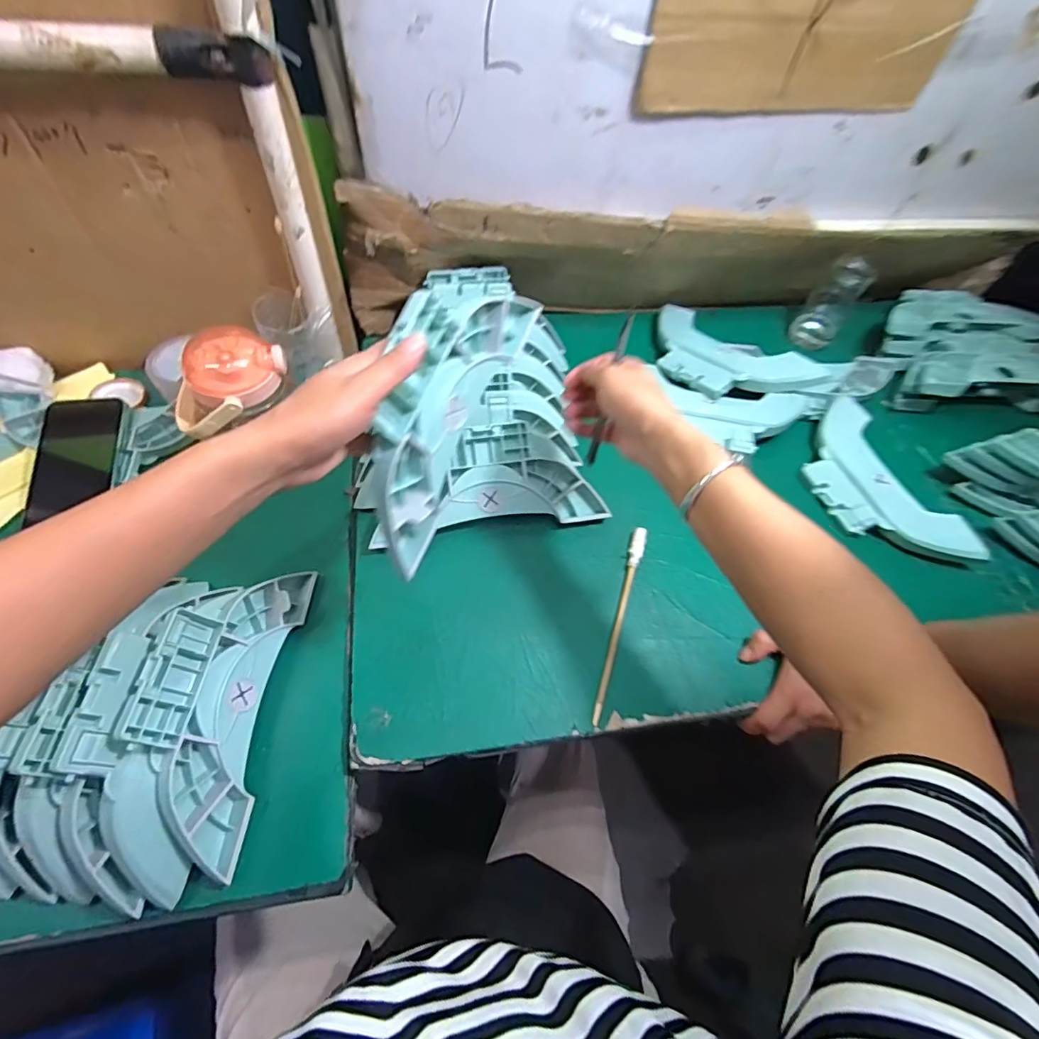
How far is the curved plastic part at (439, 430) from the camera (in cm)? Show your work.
Edges: (533, 302), (401, 574)
Physical size ≈ 23.1 cm
Size in the image = √((533 - 401)² + (574 - 302)²) = 302 px
Focal length ≈ 520 px
Distance from the camera = focal length × physical size / size in the image = 520 × 23.1 / 302 = 39.8 cm
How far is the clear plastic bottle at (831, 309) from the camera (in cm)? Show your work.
Edges: (863, 257), (799, 348)
Physical size ≈ 16.2 cm
Size in the image = √((863 - 799)² + (348 - 257)²) = 111 px
Distance from the camera = focal length × physical size / size in the image = 520 × 16.2 / 111 = 75.9 cm
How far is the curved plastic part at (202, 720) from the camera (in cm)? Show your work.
Edges: (239, 588), (149, 904)
Physical size ≈ 27.5 cm
Size in the image = √((239 - 149)² + (904 - 588)²) = 329 px
Distance from the camera = focal length × physical size / size in the image = 520 × 27.5 / 329 = 43.5 cm
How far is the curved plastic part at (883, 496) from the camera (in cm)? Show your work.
Edges: (837, 395), (987, 562)
Physical size ≈ 26.9 cm
Size in the image = √((987 - 837)² + (562 - 395)²) = 224 px
Distance from the camera = focal length × physical size / size in the image = 520 × 26.9 / 224 = 62.4 cm
